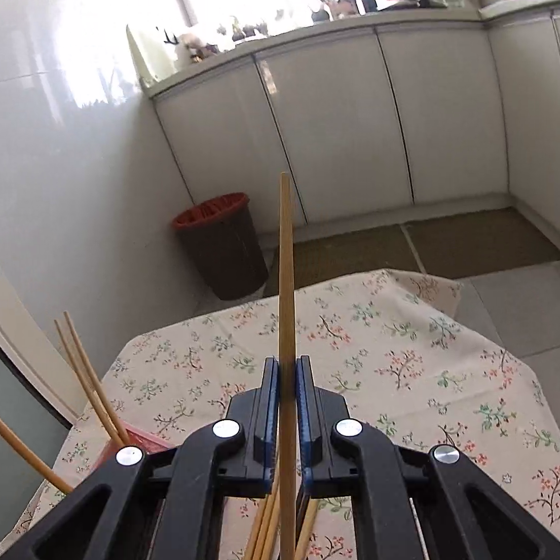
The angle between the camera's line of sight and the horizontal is 31 degrees.
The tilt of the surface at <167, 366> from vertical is 90 degrees.
